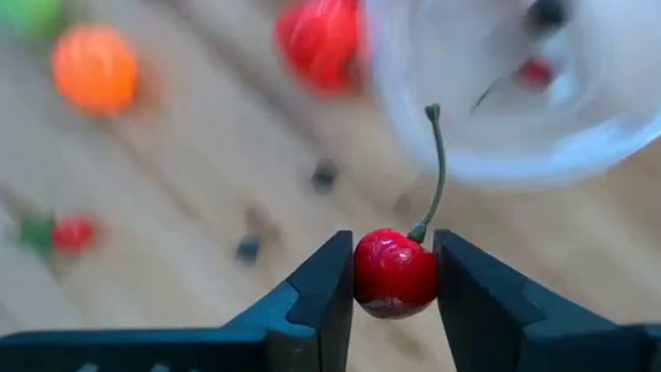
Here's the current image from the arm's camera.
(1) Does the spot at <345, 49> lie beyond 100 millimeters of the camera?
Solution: yes
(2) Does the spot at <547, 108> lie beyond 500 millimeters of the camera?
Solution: no
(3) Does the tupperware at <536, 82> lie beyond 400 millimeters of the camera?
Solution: no
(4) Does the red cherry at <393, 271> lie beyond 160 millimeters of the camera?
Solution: no
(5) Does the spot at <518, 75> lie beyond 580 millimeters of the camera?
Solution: no
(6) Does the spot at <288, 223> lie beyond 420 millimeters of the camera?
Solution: no
